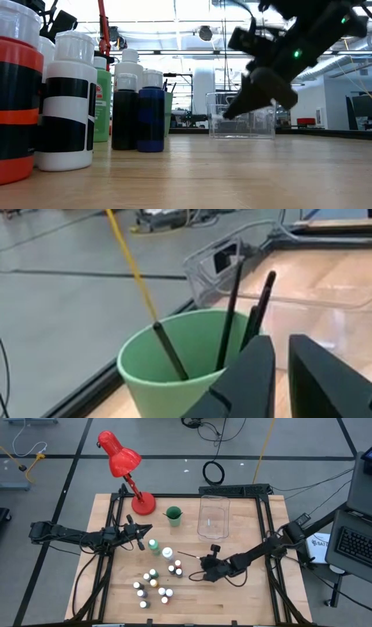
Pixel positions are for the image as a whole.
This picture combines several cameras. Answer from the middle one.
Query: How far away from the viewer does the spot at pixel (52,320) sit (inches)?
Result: 118.7 inches
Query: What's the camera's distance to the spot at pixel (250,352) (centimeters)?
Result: 9.5 centimeters
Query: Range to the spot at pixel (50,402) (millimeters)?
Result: 2117 millimeters
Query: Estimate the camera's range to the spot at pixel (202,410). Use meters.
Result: 0.069 meters
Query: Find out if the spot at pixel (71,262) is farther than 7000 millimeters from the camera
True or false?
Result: False
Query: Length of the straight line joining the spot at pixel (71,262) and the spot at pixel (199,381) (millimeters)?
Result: 4138 millimeters
